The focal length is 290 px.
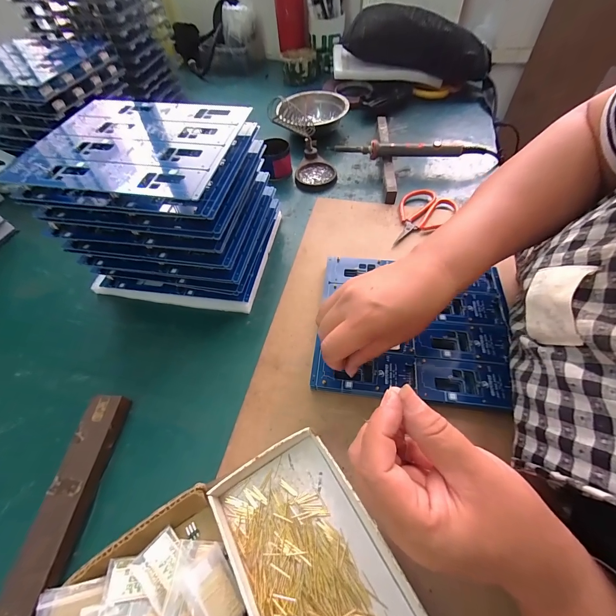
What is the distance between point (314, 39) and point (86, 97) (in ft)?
1.599

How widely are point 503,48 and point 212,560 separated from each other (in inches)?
37.93

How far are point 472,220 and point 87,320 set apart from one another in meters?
0.425

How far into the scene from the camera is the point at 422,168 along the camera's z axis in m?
0.485

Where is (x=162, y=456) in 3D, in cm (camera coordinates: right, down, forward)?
(-13.1, 13.3, 26.4)

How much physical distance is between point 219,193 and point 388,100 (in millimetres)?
497

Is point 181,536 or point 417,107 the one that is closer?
point 181,536

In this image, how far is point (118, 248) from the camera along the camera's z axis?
0.302 meters

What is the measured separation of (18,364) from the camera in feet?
1.068

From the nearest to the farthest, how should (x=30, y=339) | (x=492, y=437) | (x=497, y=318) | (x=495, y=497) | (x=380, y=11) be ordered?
(x=495, y=497), (x=492, y=437), (x=497, y=318), (x=30, y=339), (x=380, y=11)

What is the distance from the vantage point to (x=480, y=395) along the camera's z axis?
0.259 meters

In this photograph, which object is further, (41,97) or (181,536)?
(41,97)

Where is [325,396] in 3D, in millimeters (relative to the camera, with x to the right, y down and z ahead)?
(17, 85, 281)

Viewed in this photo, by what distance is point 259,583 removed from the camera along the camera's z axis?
0.680ft

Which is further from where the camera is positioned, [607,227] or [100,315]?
[100,315]

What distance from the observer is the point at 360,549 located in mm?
214

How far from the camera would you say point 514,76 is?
660mm

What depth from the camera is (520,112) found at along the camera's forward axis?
2.356 ft

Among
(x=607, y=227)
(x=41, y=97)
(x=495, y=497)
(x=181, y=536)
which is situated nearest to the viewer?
(x=495, y=497)

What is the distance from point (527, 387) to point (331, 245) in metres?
0.264

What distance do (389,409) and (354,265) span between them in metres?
0.224

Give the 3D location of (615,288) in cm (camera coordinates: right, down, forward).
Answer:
(17.9, -1.1, 17.2)

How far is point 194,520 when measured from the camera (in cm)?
22.7
